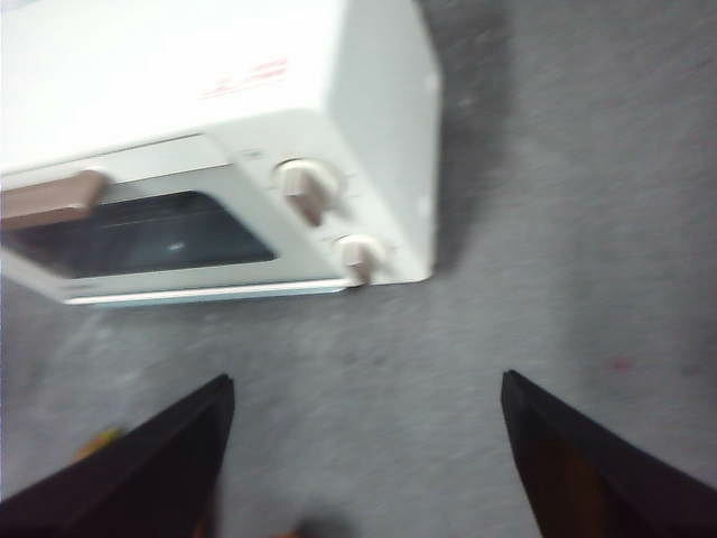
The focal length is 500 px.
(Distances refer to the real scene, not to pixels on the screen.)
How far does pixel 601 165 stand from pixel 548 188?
4.1 cm

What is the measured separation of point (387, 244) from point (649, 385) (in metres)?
0.178

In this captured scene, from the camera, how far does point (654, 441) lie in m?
0.288

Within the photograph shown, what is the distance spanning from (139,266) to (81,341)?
14.9 centimetres

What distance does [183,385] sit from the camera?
1.408ft

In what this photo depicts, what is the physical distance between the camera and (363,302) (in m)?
0.404

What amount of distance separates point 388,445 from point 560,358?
12.8cm

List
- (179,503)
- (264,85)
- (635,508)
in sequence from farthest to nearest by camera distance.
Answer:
1. (264,85)
2. (179,503)
3. (635,508)

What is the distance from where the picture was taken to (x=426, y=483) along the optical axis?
0.322 m

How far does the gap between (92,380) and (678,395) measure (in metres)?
0.469

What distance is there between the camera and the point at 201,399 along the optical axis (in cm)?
10.5

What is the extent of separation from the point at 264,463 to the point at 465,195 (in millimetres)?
260

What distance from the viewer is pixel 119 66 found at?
292 mm

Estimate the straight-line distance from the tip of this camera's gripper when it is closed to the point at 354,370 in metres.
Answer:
0.259

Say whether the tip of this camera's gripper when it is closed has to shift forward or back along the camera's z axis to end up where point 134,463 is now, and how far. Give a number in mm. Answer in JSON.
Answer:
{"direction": "back", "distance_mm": 42}

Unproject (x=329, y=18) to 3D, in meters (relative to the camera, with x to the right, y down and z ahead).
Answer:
(-0.018, -0.119, 0.241)

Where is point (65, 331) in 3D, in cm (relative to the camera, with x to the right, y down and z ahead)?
(-30.6, 6.5, 51.5)

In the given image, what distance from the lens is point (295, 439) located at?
0.368m

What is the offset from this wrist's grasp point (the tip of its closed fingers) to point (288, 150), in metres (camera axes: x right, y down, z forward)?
(-0.040, -0.087, 0.123)

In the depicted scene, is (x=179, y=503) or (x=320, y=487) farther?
(x=320, y=487)

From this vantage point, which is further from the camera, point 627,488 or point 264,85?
point 264,85

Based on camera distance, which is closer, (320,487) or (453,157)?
(320,487)

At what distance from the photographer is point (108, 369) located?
46.9cm

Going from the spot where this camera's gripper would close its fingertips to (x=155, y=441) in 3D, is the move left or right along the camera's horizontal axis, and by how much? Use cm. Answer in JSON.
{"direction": "left", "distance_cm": 3.8}

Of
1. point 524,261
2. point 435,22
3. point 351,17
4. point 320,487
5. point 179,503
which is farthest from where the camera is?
point 435,22

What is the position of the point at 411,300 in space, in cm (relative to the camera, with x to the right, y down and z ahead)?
(3.4, 2.6, 38.9)

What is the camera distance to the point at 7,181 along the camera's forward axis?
11.65 inches
